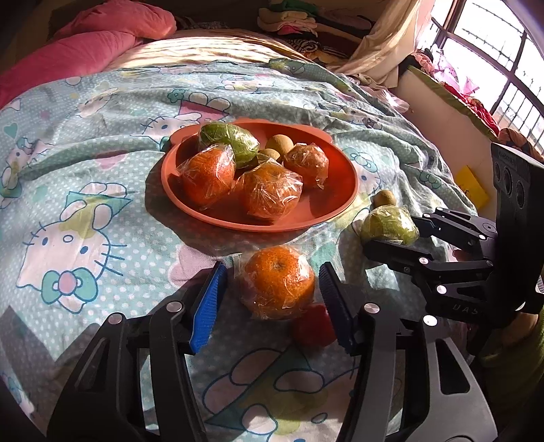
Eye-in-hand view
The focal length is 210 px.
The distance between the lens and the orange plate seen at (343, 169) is one hundred seventy-five millimetres.
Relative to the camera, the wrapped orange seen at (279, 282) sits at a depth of ninety-three millimetres.
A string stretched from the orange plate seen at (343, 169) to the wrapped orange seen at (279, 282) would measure one hundred twenty-five millimetres.
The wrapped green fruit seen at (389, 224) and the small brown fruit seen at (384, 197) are forty-five millimetres apart.
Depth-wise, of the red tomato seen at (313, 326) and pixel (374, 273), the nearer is the red tomato seen at (313, 326).
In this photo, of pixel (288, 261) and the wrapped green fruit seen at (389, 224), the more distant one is the wrapped green fruit seen at (389, 224).
